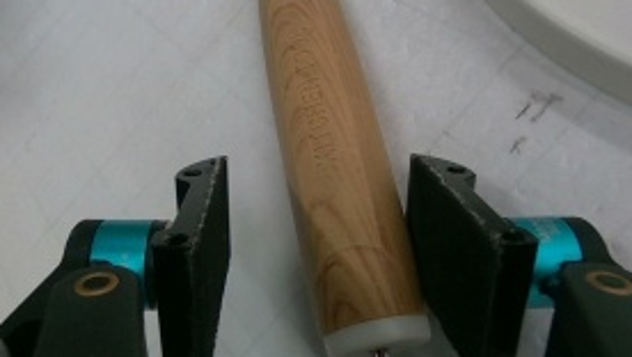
Q1. Could you check if the point at (472, 216) is closer to the camera than 20 centimeters?
A1. yes

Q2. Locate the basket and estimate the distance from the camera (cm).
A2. not in the image

Q3. How far is the point at (548, 3) from the wooden handle at (328, 120)?
A3. 5.1 centimeters

